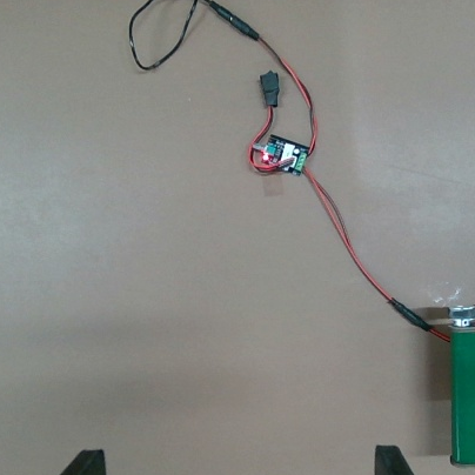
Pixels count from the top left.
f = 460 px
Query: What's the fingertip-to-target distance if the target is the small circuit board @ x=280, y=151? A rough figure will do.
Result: 43 cm.
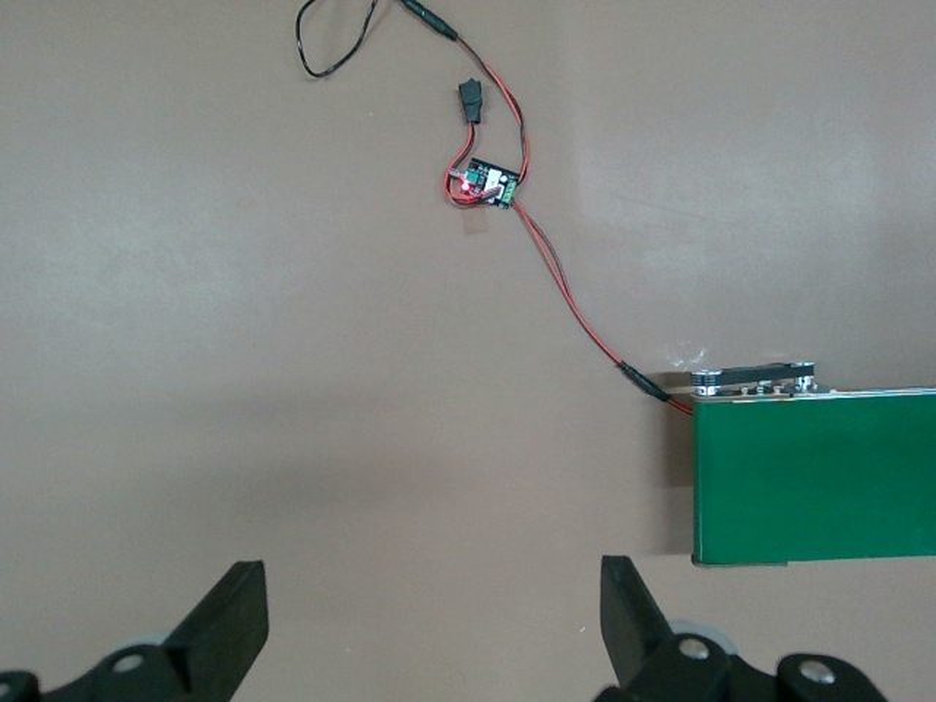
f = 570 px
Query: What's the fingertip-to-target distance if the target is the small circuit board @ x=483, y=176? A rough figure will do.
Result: 44 cm.
